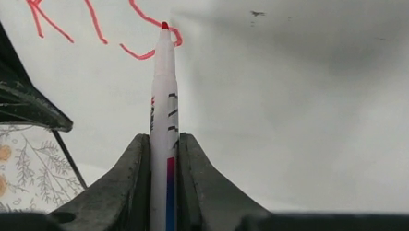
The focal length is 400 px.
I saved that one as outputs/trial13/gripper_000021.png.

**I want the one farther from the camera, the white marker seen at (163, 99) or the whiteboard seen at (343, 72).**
the whiteboard

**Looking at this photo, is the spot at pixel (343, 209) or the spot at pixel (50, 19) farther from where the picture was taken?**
the spot at pixel (343, 209)

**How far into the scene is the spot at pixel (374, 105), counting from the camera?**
19.6 cm

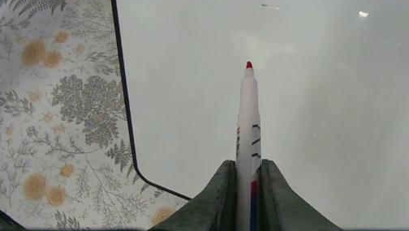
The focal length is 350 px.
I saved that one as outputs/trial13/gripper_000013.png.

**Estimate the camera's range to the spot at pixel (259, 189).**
12.1 cm

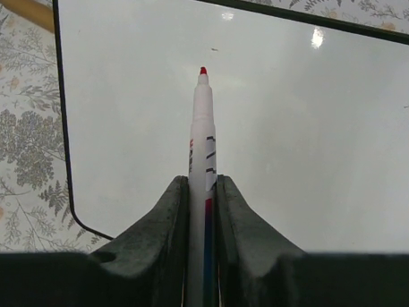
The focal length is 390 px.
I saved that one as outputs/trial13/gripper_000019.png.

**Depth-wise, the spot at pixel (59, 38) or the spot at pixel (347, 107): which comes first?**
the spot at pixel (347, 107)

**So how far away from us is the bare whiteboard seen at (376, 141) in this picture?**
28.7 cm

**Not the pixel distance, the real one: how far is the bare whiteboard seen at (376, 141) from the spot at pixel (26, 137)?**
45.6 cm

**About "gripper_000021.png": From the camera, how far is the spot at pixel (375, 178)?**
23.8 cm

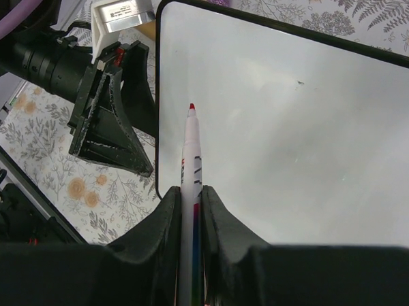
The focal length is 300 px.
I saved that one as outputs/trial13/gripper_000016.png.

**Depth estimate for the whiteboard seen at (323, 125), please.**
24.9 cm

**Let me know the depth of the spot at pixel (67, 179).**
54.3 cm

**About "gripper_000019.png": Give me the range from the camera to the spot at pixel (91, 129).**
39.0 cm

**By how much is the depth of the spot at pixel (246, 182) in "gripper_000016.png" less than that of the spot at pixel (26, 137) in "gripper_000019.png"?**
20.7 cm

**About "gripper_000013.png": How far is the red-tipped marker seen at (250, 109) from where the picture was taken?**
15.1 cm

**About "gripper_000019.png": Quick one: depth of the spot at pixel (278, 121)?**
30.9 cm

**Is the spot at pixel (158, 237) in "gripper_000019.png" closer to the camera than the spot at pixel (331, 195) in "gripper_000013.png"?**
yes

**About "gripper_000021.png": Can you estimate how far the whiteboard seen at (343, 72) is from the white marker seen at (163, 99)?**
8.9 cm

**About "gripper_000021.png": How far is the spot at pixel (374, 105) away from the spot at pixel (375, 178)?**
6.1 cm

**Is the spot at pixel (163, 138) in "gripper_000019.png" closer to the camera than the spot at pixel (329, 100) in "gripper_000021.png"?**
no

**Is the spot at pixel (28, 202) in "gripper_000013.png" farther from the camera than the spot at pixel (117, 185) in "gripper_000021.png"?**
yes

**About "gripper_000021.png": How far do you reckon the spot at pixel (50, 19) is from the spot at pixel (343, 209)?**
21.7 cm

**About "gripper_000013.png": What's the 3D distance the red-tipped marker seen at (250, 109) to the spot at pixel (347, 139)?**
17.9 cm

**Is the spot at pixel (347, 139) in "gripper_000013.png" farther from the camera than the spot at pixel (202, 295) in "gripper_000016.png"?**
yes

